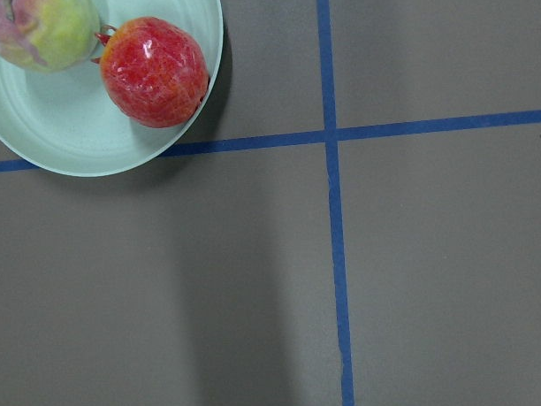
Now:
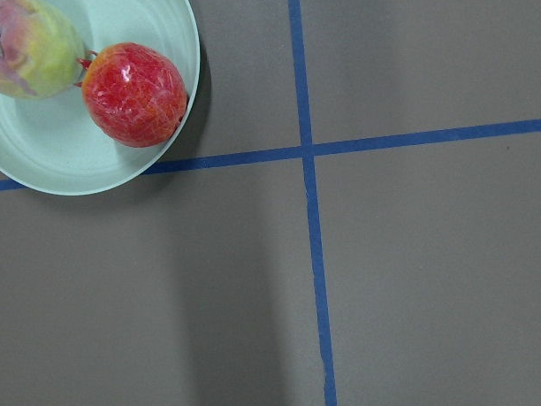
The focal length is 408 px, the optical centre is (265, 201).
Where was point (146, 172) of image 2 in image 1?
[163, 154]
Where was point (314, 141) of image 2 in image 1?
[338, 126]
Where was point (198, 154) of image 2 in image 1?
[217, 137]
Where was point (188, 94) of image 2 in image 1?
[210, 74]
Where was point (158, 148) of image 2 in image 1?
[177, 129]
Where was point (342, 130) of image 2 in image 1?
[368, 115]
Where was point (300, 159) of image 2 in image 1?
[322, 144]
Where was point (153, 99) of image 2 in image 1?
[175, 76]
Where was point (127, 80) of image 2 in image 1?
[149, 56]
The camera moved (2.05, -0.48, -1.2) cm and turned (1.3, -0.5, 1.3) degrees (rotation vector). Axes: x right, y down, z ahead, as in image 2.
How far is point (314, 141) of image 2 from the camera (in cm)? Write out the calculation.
Match in image 1: (338, 126)
Lens distortion: small
With the camera's turn undone = (338, 126) rotated by (-1.3, 0.5, -1.3) degrees = (340, 134)
Parallax in x = 340 - 314 = 26 px
Pixels from centre = 340 - 265 = 75 px
Depth = (focal length * move right - pixels from centre * move ahead) / parallax = (408 * 2.05 - 75 * (-1.2)) / 26 = (836.4 - (-90)) / 26 = 926.4 / 26 = 35.6 cm
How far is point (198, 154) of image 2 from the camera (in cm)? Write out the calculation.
Match in image 1: (217, 137)
Lens distortion: small
With the camera's turn undone = (217, 137) rotated by (-1.3, 0.5, -1.3) degrees = (219, 148)
Parallax in x = 219 - 198 = 21 px
Pixels from centre = 219 - 265 = -46 px
Depth = (focal length * move right - pixels from centre * move ahead) / parallax = (408 * 2.05 - (-46) * (-1.2)) / 21 = (836.4 - 55.2) / 21 = 781.2 / 21 = 37.2 cm
